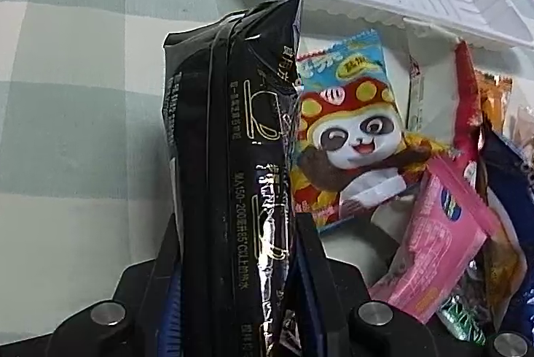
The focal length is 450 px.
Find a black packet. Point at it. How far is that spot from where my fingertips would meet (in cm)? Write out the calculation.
Where the fingertips would meet: at (238, 231), depth: about 13.1 cm
Black packet: at (232, 98), depth: about 11.7 cm
Ahead = object depth - fingertip depth = 11.7 - 13.1 = -1.4 cm
Right of the fingertips: about -0.2 cm
Down from the fingertips: about -3.9 cm
Straight-line distance = sqrt(ahead^2 + right^2 + down^2) = sqrt((-1.4)^2 + (-0.2)^2 + (-3.9)^2) = 4.1 cm
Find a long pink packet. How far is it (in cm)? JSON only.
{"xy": [450, 226], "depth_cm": 15.7}
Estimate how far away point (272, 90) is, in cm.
12.1
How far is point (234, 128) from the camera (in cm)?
11.2
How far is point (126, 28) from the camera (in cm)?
22.8
